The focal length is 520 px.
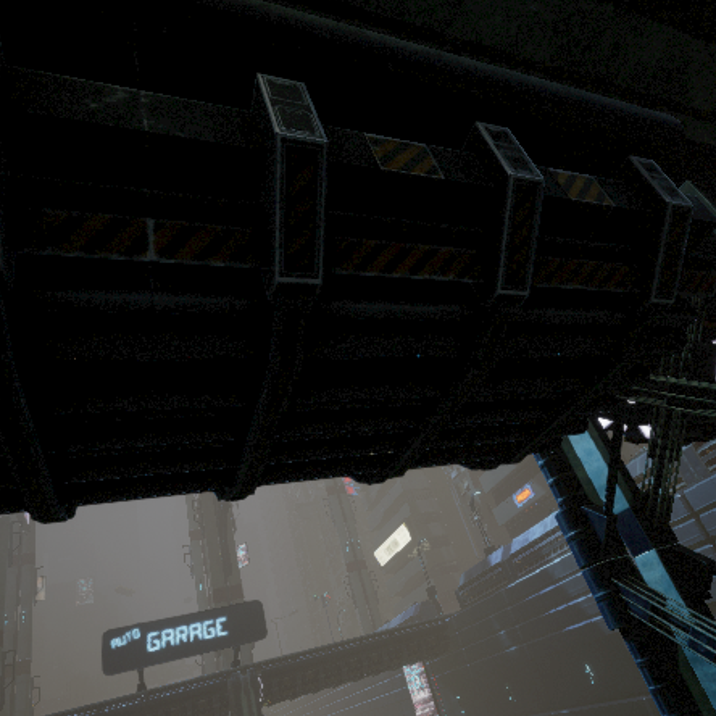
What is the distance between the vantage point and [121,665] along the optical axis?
74.9 ft

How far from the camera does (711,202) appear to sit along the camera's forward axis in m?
5.33

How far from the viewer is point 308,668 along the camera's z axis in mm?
27461

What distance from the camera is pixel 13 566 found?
143 feet

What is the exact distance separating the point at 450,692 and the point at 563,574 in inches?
580

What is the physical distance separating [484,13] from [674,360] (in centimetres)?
405

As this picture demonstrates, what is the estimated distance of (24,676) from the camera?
38.7 m

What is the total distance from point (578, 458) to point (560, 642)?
21.8 metres

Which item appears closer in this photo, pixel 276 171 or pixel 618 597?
pixel 276 171

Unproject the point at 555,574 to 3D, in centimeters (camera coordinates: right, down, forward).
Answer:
(932, 1028, 2321)

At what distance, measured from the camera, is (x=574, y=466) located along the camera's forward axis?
604cm

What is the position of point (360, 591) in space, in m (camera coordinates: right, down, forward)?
(0.31, 24.55, 51.52)

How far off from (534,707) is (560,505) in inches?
1005

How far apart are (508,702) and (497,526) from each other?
64.0 feet

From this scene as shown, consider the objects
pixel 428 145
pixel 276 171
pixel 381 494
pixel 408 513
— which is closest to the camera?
pixel 276 171

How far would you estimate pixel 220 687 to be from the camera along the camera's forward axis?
994 inches

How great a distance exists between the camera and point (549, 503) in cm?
3690

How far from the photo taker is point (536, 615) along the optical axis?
24.5 meters

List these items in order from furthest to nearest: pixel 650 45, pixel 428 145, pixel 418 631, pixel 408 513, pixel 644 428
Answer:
1. pixel 408 513
2. pixel 418 631
3. pixel 644 428
4. pixel 650 45
5. pixel 428 145

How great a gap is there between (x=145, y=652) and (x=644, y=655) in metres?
25.4

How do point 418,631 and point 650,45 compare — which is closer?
point 650,45

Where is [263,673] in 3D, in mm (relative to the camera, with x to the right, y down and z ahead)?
(-5089, 17166, 26226)

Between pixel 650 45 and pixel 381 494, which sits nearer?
pixel 650 45
